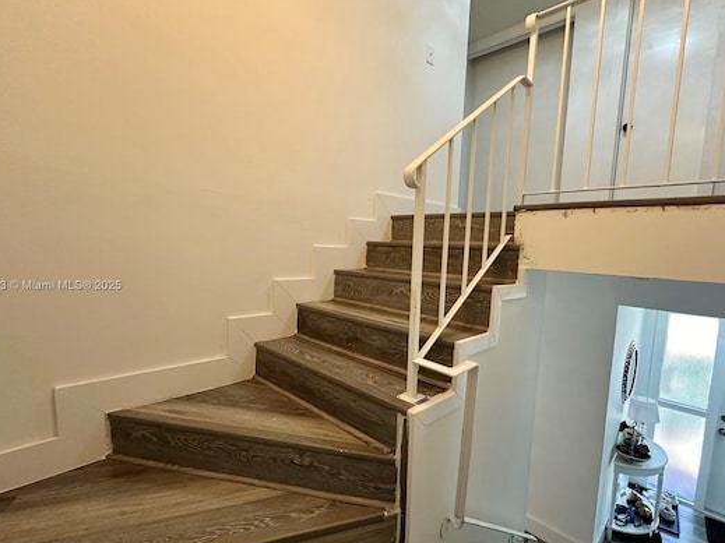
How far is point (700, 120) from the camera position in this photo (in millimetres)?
2558

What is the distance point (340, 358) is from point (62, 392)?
104 centimetres

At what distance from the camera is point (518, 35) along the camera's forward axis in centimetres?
366

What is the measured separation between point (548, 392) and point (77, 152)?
3.63 metres

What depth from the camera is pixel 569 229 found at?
1.45 meters

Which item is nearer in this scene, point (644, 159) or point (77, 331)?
point (77, 331)

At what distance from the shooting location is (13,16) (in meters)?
1.31

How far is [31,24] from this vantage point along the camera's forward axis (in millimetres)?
1337

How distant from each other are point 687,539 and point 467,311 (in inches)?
168

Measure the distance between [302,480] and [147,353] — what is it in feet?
2.84

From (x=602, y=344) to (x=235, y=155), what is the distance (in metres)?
2.96

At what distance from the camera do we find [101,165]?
148 cm

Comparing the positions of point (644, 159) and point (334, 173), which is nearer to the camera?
point (334, 173)

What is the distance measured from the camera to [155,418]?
1.45 metres

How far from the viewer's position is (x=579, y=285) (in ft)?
9.90

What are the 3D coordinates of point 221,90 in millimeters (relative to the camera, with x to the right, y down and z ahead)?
(-638, -830, 1783)

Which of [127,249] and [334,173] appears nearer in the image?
[127,249]

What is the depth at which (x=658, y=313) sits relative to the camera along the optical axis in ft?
13.7

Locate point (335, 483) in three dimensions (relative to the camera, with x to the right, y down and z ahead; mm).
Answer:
(-87, 742, 1259)

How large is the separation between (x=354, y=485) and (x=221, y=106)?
1.71 m

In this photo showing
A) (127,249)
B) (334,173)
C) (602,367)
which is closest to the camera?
(127,249)

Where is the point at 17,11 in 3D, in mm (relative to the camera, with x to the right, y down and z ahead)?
(-1104, -833, 1313)

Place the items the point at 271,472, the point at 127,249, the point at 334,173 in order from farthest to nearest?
1. the point at 334,173
2. the point at 127,249
3. the point at 271,472
